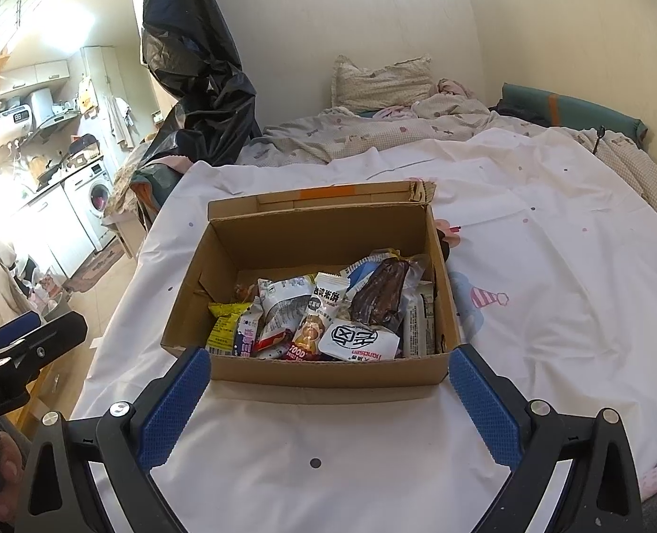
pixel (218,35) depth: 84.6 cm
nearer of pixel (248,218) and pixel (214,73): pixel (248,218)
pixel (214,73)–pixel (459,91) distance: 118.4 cm
direct distance pixel (522,352)–pixel (218,35): 136.7 cm
pixel (459,91) vs pixel (311,383) farther: pixel (459,91)
pixel (522,352) minus pixel (451,458) depth: 5.7 cm
